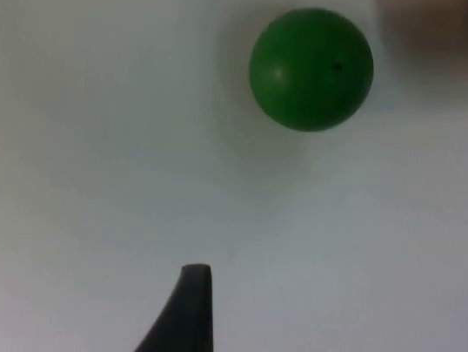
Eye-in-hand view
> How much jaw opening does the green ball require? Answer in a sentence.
It measures about 4.3 centimetres.
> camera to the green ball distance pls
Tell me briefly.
17.8 centimetres.
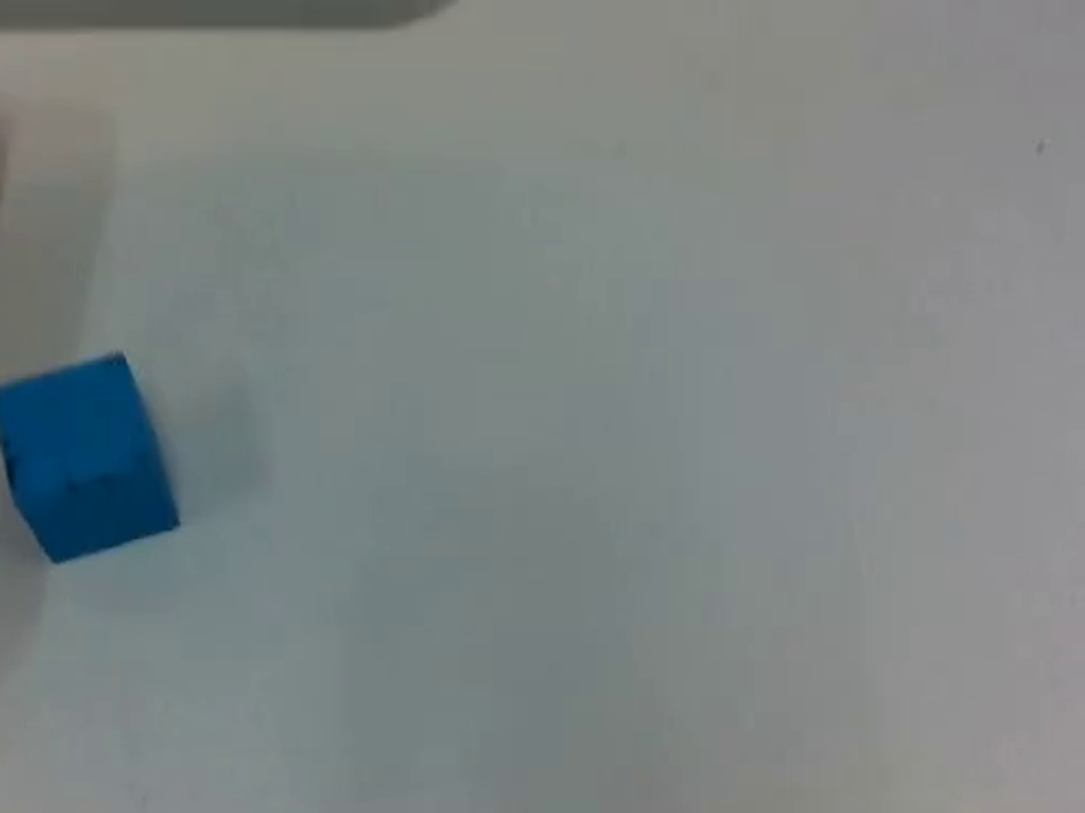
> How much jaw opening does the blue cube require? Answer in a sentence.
It measures about 5.2 centimetres.
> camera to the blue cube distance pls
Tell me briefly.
45.4 centimetres.
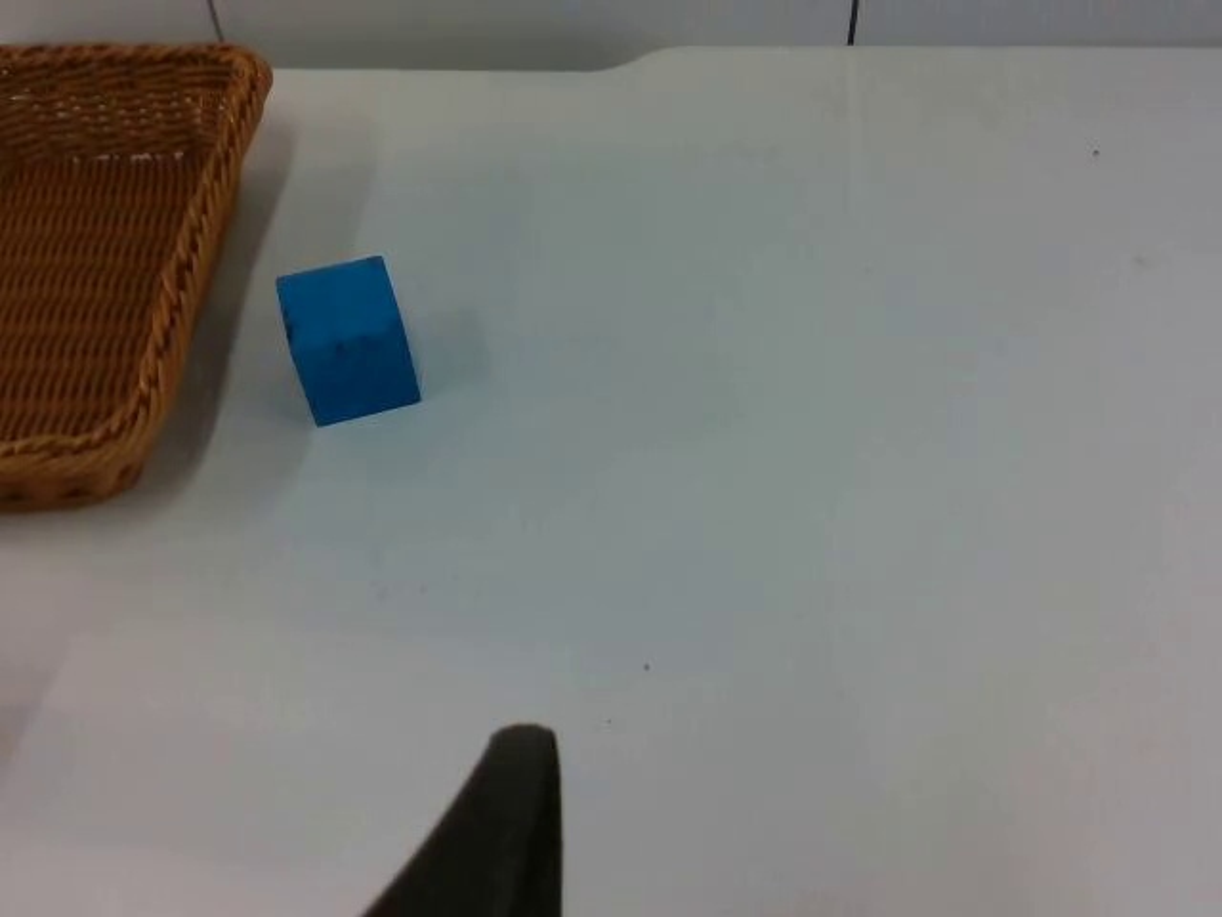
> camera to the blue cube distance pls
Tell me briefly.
50.0 centimetres.
